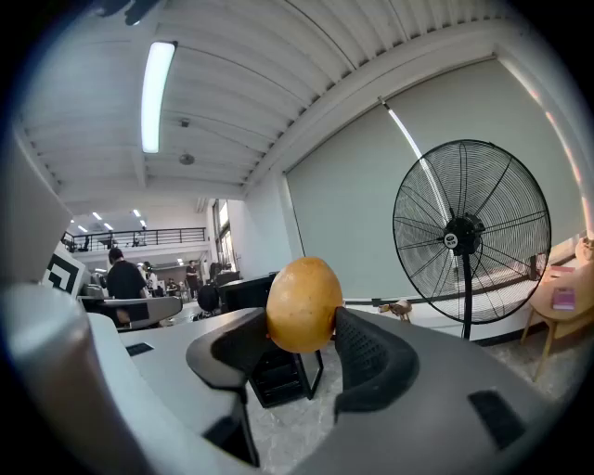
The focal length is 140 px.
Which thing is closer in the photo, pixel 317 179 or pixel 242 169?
pixel 317 179

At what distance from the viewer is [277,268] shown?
7.693 ft

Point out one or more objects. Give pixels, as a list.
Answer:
- fan [472, 233]
- fridge [277, 376]

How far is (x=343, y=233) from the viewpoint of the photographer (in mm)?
1709

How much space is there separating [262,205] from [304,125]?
1.56 meters

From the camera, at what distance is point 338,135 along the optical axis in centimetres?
163.5

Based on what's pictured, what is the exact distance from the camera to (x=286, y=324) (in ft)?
0.29

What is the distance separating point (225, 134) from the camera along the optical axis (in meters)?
1.60

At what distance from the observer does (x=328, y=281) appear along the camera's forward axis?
102 mm

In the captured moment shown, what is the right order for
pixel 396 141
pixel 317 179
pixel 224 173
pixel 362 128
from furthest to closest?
pixel 224 173 → pixel 317 179 → pixel 362 128 → pixel 396 141

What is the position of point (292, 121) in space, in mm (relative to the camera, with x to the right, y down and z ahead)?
(-104, -1749, 1726)

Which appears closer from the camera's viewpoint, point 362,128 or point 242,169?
point 362,128

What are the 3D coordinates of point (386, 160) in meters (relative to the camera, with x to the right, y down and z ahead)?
(0.931, -0.848, 1.256)

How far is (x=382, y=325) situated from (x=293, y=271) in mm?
69

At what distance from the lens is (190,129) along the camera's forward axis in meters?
1.27

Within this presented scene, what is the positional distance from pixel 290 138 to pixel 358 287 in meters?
2.27

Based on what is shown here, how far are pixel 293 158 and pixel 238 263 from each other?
2.91 m

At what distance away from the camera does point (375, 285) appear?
1.46m
